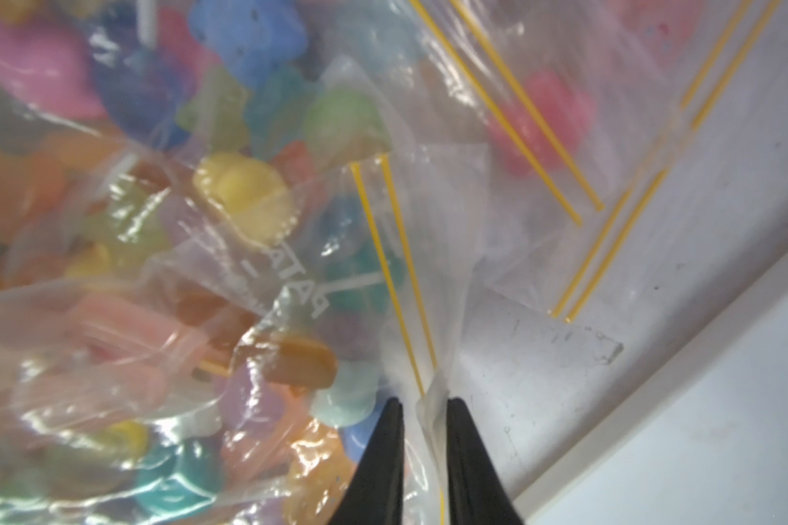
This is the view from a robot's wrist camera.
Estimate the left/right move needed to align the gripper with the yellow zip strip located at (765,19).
Right by 7.6 cm
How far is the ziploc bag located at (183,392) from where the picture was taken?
7.9 cm
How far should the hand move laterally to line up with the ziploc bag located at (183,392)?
Left by 6.1 cm
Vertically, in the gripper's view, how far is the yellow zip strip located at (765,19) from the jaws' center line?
Up by 9.6 cm
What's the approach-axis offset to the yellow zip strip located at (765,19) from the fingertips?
2.3 cm
